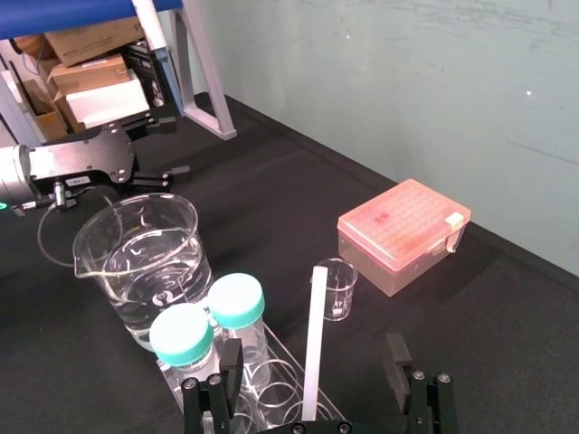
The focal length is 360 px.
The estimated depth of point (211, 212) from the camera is 48.3 centimeters.
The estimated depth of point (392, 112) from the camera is 80.4 centimeters.
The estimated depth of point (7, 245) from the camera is 45.4 centimeters.
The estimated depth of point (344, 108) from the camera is 91.8 centimeters.
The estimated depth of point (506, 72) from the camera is 58.3 centimeters.
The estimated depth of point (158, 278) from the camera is 25.8 centimeters.
